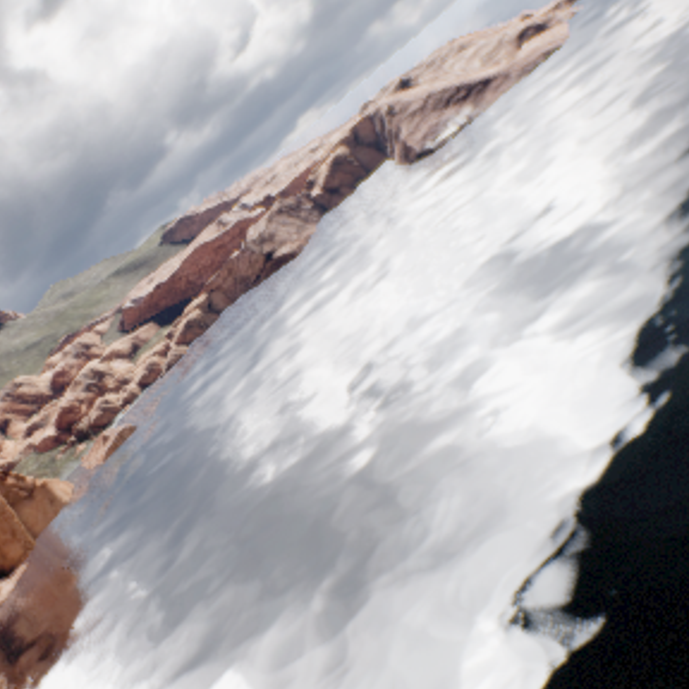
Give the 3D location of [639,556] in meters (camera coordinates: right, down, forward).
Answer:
(11.27, 8.57, 32.95)

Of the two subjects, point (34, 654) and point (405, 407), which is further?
point (34, 654)

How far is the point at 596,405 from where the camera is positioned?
43742 millimetres

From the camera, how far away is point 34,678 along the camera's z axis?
5972cm

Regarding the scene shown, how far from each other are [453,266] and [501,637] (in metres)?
49.4

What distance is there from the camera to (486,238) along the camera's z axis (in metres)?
79.3

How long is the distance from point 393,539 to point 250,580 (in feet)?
39.8

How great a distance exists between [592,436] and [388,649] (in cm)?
1484

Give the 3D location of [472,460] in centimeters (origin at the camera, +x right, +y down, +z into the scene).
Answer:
(695, 693, 4654)

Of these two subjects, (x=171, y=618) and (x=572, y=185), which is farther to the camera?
(x=572, y=185)

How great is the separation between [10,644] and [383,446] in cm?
4520

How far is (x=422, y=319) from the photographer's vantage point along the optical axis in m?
71.9

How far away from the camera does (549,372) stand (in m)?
49.8

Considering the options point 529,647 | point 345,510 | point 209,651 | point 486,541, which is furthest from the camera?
point 345,510

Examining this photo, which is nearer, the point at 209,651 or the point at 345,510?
the point at 209,651

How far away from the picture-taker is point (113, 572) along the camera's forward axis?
224ft

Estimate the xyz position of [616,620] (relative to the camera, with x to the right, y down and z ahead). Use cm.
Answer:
(981, 1053, 3086)

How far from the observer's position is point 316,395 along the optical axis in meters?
73.1

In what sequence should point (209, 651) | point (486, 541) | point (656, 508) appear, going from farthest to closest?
point (209, 651)
point (486, 541)
point (656, 508)

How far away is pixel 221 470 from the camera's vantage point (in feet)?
240

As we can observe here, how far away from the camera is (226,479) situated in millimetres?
69886

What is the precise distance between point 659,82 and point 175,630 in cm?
6954

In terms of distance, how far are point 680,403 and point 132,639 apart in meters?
39.4
